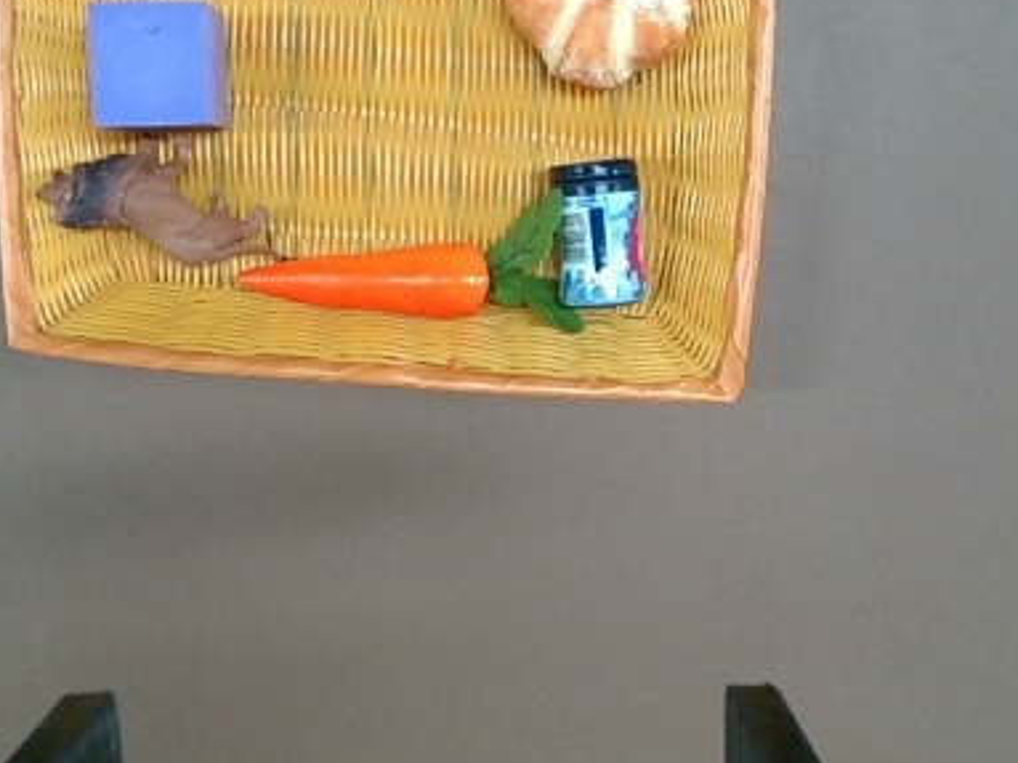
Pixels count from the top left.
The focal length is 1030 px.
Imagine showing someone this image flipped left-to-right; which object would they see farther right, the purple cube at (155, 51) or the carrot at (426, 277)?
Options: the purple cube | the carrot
the purple cube
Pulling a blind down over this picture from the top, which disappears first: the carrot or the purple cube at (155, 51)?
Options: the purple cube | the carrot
the purple cube
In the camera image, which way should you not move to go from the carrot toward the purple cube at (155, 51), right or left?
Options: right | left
right
